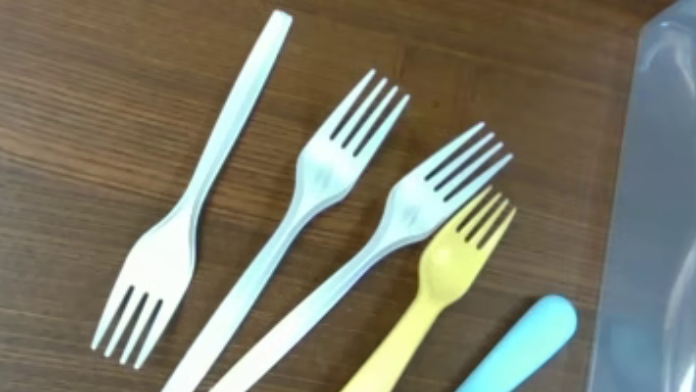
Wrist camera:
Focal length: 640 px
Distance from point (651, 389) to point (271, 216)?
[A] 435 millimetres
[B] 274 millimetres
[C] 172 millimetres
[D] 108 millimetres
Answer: C
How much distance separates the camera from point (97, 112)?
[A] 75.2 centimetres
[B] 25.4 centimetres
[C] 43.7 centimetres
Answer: B
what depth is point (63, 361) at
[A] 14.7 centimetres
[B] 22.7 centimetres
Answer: B
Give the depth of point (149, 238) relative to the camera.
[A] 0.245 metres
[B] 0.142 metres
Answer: A
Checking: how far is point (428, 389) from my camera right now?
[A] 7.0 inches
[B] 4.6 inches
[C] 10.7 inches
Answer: C
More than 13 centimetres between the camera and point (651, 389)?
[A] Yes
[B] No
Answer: A
